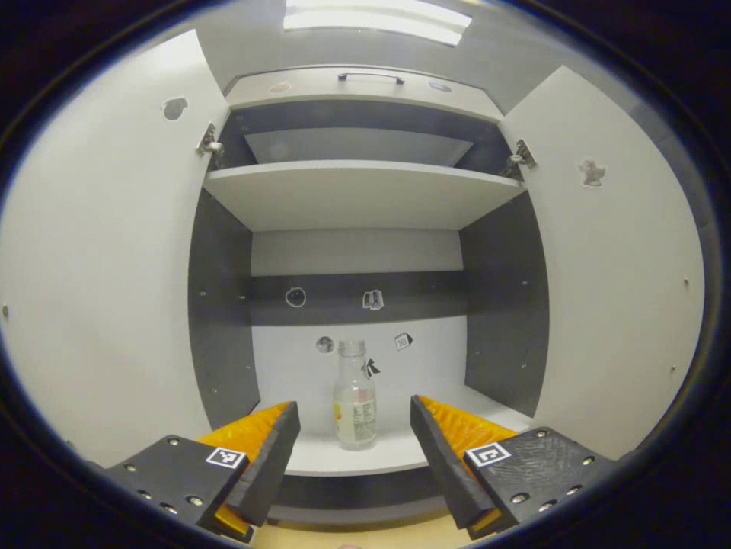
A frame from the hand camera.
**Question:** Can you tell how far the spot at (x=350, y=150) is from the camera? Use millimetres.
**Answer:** It's 472 mm away.

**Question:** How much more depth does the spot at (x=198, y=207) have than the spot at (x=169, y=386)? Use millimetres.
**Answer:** It's 106 mm deeper.

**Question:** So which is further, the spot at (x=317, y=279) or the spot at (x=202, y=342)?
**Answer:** That's the spot at (x=317, y=279).

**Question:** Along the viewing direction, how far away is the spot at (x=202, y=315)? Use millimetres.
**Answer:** Roughly 274 mm.

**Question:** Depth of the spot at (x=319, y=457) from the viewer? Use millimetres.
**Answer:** About 272 mm.

